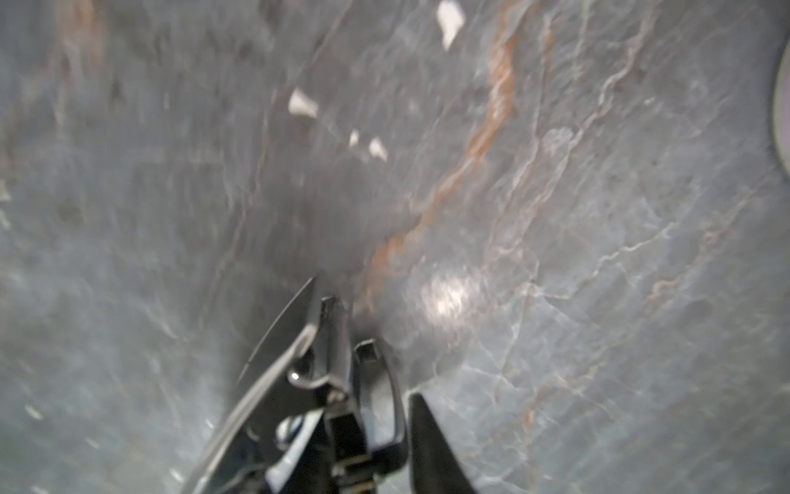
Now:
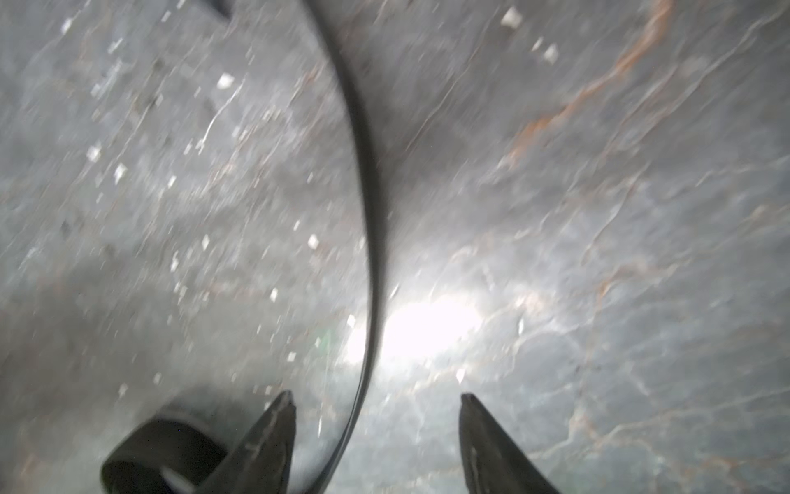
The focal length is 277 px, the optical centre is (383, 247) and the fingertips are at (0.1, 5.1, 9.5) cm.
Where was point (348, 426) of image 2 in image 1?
out of view
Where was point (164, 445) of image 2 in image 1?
out of view
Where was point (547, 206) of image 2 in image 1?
[435, 348]
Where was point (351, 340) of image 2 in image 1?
out of view
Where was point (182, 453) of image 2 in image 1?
out of view
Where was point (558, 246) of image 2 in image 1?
[463, 388]
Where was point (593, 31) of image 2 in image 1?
[426, 109]
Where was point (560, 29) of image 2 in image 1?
[379, 112]
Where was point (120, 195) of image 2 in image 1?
out of view
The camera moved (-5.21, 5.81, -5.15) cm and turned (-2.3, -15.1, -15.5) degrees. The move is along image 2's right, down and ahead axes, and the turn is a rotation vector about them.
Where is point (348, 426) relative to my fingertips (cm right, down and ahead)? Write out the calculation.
Same point in image 1: out of view, so can't triangulate
Depth ≈ 21.5 cm
Right of the camera ≈ -2.7 cm
Down from the camera ≈ 13.0 cm
From the fingertips = (right, down, depth) − fingertips = (-2.7, 13.0, 21.5) − (0.1, 5.1, 9.5) = (-2.8, 7.9, 12.0) cm
Is that point where the fingertips would close? no
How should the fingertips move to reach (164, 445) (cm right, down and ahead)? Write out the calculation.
Same point in image 1: out of view, so can't triangulate
Depth ≈ 23.9 cm
Right of the camera ≈ -18.9 cm
Down from the camera ≈ 16.0 cm
From the fingertips = (right, down, depth) − fingertips = (-18.9, 16.0, 23.9) − (0.1, 5.1, 9.5) = (-19.0, 10.9, 14.4) cm
Is that point where the fingertips would close? no
